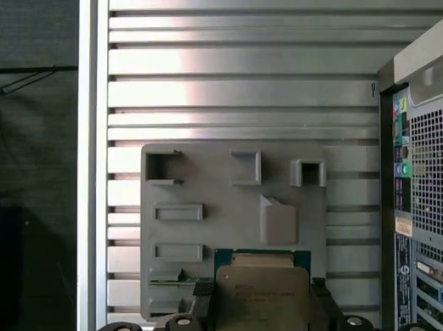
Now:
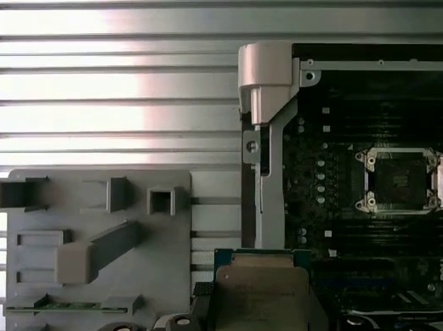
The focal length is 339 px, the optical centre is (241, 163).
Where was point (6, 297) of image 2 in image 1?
[140, 272]
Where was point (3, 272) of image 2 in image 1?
[137, 247]
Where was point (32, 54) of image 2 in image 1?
[162, 29]
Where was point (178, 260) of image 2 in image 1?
[314, 234]
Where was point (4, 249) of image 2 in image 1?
[137, 224]
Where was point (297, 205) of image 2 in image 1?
hidden
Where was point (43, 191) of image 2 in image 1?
[177, 165]
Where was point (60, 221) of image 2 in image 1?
[196, 196]
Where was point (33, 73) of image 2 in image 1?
[163, 48]
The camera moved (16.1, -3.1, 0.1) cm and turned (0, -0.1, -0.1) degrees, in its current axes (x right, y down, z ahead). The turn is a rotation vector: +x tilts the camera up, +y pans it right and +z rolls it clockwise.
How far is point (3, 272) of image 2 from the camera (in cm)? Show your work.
Match in image 1: (137, 247)
Lens distortion: small
With the camera's turn undone = (137, 247) rotated by (0, 0.1, 0.1) degrees = (138, 247)
Shift in x = 138 - 3 = 135 px
Pixels from centre = 138 - 241 = -103 px
Depth = (focal length * move right - pixels from centre * move ahead) / shift = (339 * 16.1 - (-103) * 0.1) / 135 = (5457.9 - (-10.3)) / 135 = 5468.2 / 135 = 40.5 cm
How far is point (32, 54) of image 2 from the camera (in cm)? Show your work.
Match in image 1: (162, 29)
Lens distortion: small
With the camera's turn undone = (162, 29) rotated by (0, 0.1, 0.1) degrees = (163, 29)
Shift in x = 163 - 32 = 131 px
Pixels from centre = 163 - 241 = -78 px
Depth = (focal length * move right - pixels from centre * move ahead) / shift = (339 * 16.1 - (-78) * 0.1) / 131 = (5457.9 - (-7.8)) / 131 = 5465.7 / 131 = 41.7 cm
